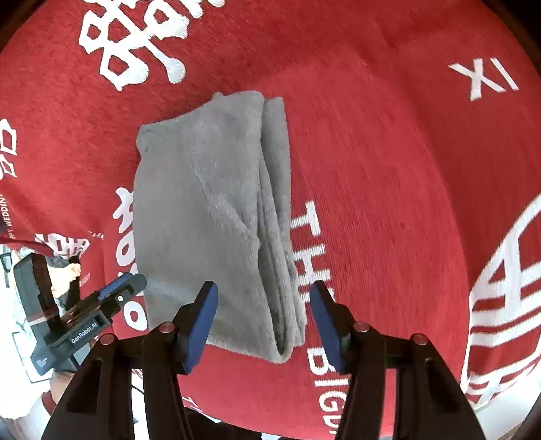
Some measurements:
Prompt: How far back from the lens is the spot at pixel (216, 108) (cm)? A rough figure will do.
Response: About 21 cm.

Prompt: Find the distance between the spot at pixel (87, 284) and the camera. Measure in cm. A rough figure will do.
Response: 59 cm.

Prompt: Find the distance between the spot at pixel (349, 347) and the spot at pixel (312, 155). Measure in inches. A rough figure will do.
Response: Looks like 7 in.

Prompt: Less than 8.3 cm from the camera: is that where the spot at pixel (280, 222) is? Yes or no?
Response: No.

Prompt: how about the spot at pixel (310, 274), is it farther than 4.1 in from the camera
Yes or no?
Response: Yes.

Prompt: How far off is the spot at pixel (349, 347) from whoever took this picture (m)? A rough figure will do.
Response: I'd estimate 0.07 m.

